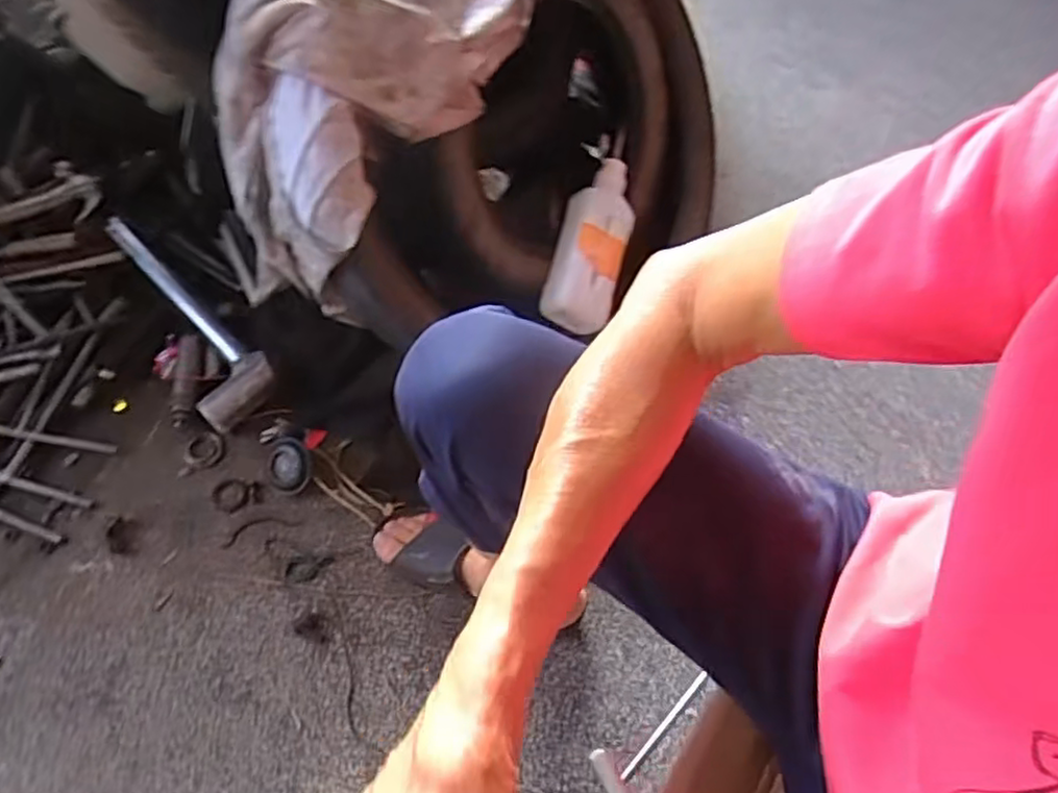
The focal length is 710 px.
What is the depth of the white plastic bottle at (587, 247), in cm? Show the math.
Edges: (615, 157), (569, 333)
Physical size ≈ 21.5 cm
Apparent size = √((615 - 569)² + (333 - 157)²) = 182 px
Distance = focal length · physical size / apparent size = 710 · 21.5 / 182 = 83.9 cm
